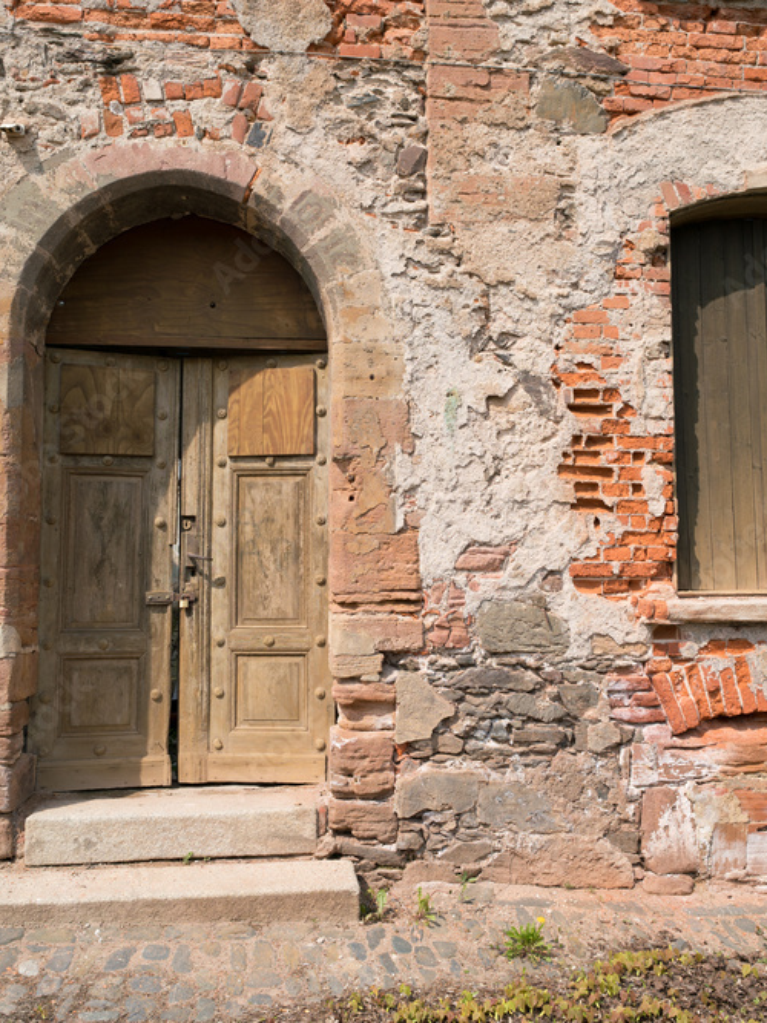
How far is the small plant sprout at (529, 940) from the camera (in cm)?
307.4
